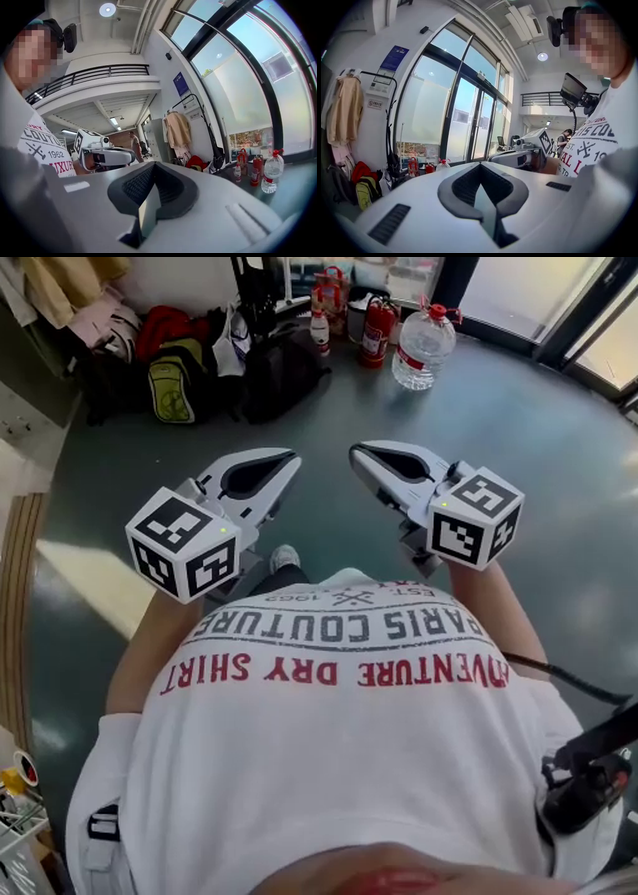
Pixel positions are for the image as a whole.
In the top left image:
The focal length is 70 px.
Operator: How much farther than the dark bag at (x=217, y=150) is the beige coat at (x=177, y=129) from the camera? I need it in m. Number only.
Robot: 0.64
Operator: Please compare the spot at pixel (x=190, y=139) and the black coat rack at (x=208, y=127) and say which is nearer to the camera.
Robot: black coat rack at (x=208, y=127)
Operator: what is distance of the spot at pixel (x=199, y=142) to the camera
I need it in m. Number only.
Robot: 1.45
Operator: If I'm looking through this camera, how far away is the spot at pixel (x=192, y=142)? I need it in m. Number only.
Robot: 1.64
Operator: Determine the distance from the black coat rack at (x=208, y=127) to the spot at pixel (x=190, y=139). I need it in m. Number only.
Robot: 0.73
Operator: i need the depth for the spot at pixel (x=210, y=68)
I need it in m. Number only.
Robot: 1.13
